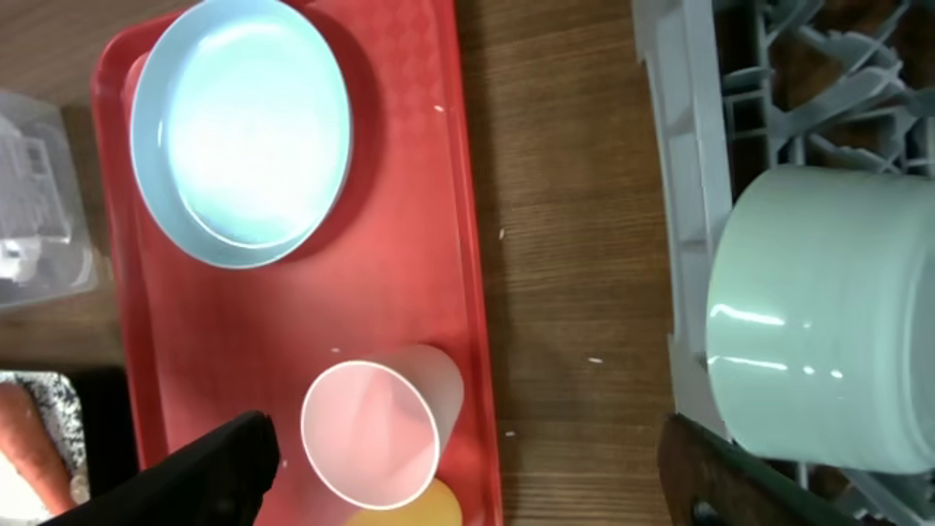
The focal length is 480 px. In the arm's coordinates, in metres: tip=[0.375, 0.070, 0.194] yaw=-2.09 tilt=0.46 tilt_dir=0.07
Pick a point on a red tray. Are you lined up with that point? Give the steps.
Red tray: at (235, 335)
Going straight down, the gripper lands at: (552, 302)
Offset right in the picture ≈ -0.237 m
Offset up in the picture ≈ -0.037 m
Picture right, in the arm's axes = (cos(yaw), sin(yaw)) = (cos(-2.09), sin(-2.09)) = (-0.496, -0.868)
Picture up, in the arm's axes = (-sin(yaw), cos(yaw)) = (0.868, -0.496)
Move = offset right × picture right + offset up × picture up = -0.237 × (-0.496, -0.868) + (-0.037) × (0.868, -0.496) = (0.085, 0.224) m
Target = tip + move = (0.375, 0.070) + (0.085, 0.224) = (0.460, 0.294) m
Distance to move = √(0.085² + 0.224²) = 0.240 m
Lined up (within 0.02 m)? 0.240 ≥ 0.02, so no
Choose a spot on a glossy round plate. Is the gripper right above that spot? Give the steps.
Glossy round plate: at (241, 107)
Going straight down, the gripper lands at: (552, 302)
Offset right in the picture ≈ -0.222 m
Offset up in the picture ≈ 0.131 m
Picture right, in the arm's axes = (cos(yaw), sin(yaw)) = (cos(-2.09), sin(-2.09)) = (-0.496, -0.868)
Picture up, in the arm's axes = (-sin(yaw), cos(yaw)) = (0.868, -0.496)
Move = offset right × picture right + offset up × picture up = -0.222 × (-0.496, -0.868) + 0.131 × (0.868, -0.496) = (0.224, 0.128) m
Target = tip + move = (0.375, 0.070) + (0.224, 0.128) = (0.599, 0.198) m
Distance to move = √(0.224² + 0.128²) = 0.258 m
Lined up (within 0.02 m)? 0.258 ≥ 0.02, so no
